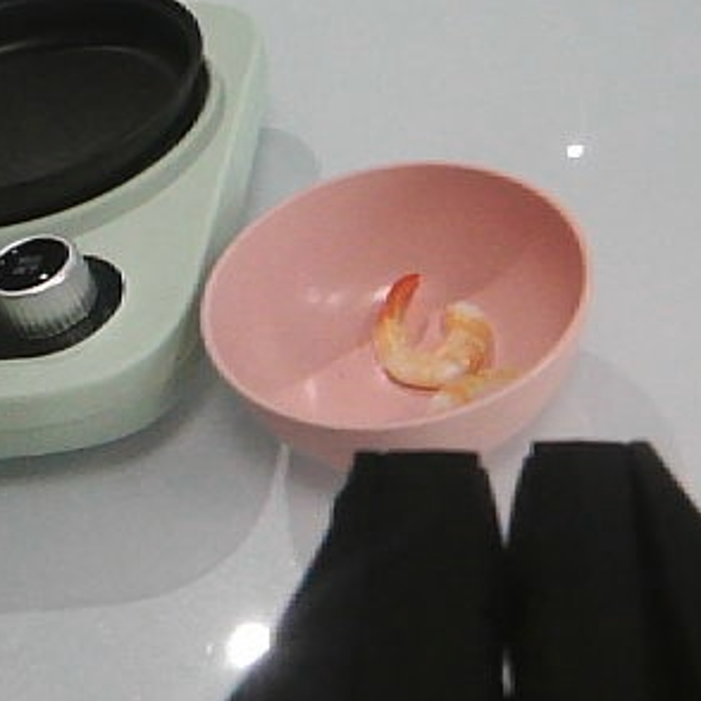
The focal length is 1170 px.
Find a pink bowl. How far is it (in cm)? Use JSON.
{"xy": [296, 292], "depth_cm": 43.8}
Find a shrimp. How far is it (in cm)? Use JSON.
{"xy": [466, 351], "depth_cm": 42.7}
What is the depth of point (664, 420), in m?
0.414
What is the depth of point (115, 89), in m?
0.516
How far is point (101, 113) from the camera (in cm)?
50.2
